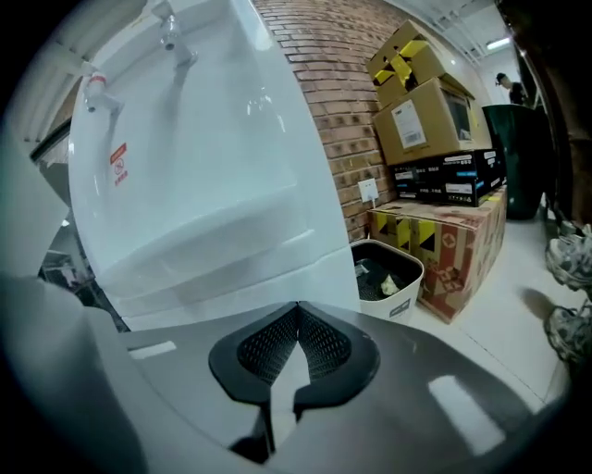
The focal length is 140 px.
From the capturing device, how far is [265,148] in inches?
3.67

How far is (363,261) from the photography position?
46.5cm

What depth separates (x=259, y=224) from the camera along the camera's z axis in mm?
90

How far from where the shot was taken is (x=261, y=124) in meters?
0.09

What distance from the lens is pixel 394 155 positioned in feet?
1.51

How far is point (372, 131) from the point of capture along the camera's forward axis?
0.49 meters

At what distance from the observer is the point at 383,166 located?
1.748 ft

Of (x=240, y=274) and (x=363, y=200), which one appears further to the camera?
(x=363, y=200)

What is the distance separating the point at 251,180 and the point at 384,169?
659mm

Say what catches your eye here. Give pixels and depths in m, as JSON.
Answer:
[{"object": "small white bin", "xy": [388, 278], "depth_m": 0.319}]

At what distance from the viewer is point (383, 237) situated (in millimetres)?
477

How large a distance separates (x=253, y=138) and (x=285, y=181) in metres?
0.04

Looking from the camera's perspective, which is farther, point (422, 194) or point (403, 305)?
point (422, 194)

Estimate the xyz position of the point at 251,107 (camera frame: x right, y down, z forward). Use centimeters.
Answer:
(-3.7, -10.0, 8.4)

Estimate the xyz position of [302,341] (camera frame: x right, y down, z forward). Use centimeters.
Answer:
(0.3, 8.7, 9.6)

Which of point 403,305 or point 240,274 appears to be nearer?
point 240,274

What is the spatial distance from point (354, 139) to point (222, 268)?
0.65 metres

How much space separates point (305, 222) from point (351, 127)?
0.62m
